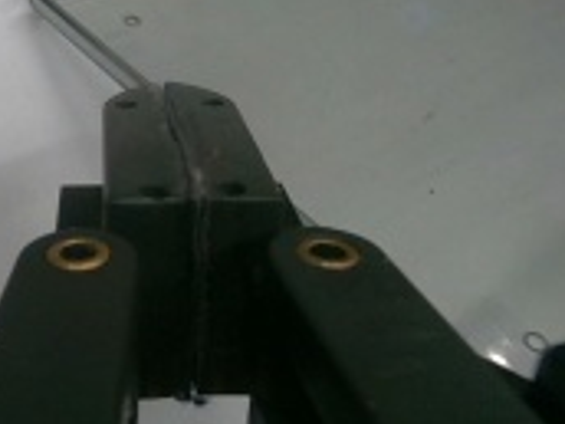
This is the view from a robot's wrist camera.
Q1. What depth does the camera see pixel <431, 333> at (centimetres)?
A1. 7.0

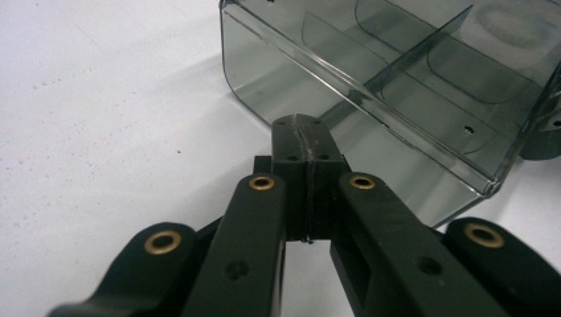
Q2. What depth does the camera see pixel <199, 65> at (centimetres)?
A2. 16.5

